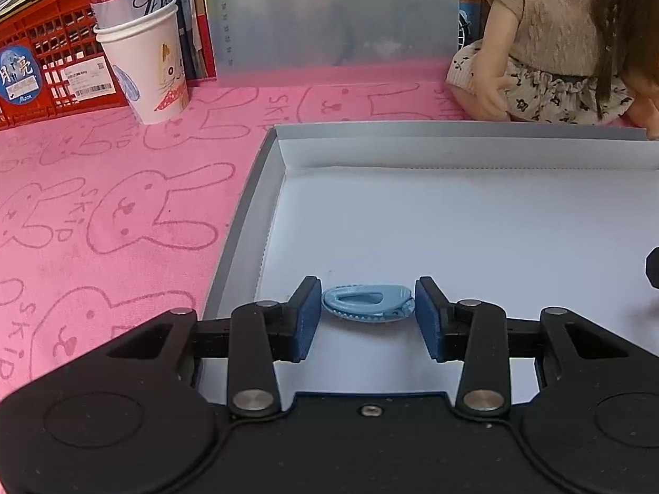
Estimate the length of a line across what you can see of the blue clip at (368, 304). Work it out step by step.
True size ≈ 1.6 cm
Endpoints: (368, 284), (368, 323)
Apparent size = 323 - 284 = 39 px
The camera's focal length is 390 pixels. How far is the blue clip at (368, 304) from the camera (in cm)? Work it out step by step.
Distance from the camera = focal length × true size / apparent size = 390 × 1.6 / 39 = 16.0 cm
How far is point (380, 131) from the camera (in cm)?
23.1
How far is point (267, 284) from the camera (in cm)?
18.1
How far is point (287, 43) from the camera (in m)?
0.334
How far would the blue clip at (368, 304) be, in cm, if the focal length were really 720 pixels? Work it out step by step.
Distance from the camera = focal length × true size / apparent size = 720 × 1.6 / 39 = 29.5 cm
